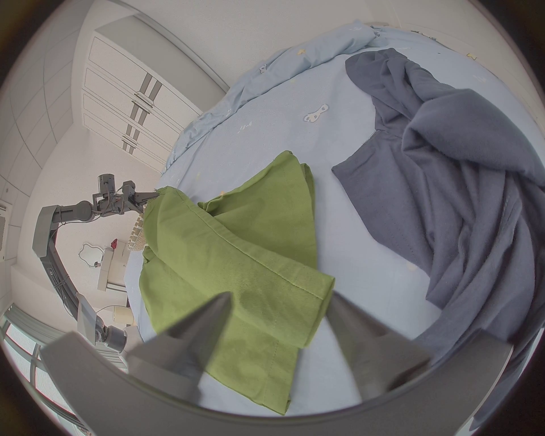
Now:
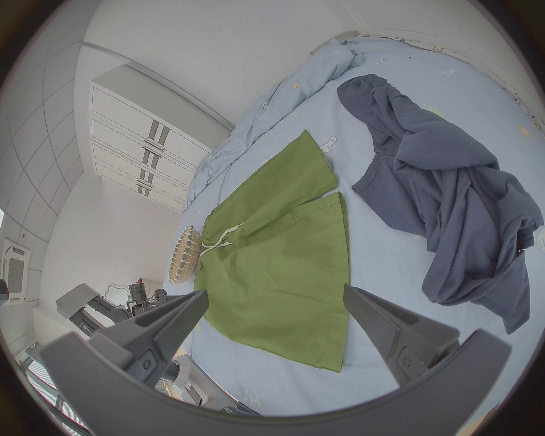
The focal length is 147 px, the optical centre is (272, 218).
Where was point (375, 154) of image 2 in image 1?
[376, 131]
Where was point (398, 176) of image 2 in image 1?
[402, 164]
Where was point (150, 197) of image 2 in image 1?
[134, 155]
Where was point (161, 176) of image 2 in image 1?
[147, 133]
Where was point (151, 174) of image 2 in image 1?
[137, 131]
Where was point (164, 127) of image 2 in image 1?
[157, 82]
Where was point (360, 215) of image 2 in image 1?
[337, 210]
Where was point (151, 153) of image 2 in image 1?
[139, 108]
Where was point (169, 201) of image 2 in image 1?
[153, 162]
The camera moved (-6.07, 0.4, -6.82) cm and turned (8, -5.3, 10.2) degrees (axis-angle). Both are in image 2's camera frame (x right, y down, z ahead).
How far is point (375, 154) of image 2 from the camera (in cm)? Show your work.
In image 1: (376, 131)
Lens distortion: too large to triangulate
Depth by eye ≈ 21.2 cm
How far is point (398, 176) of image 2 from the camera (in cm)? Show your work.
In image 1: (402, 164)
Lens distortion: too large to triangulate
Depth by eye ≈ 16.8 cm
